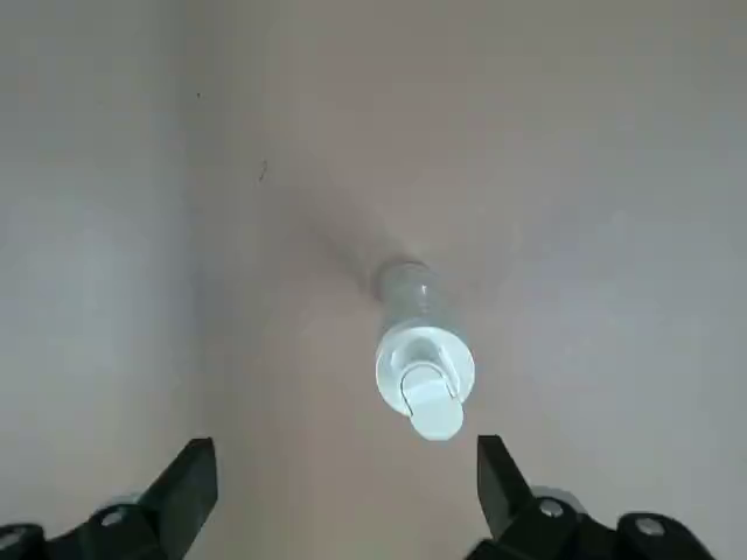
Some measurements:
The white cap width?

My estimate is 0.057 m.

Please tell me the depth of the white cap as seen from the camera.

Depth: 0.245 m.

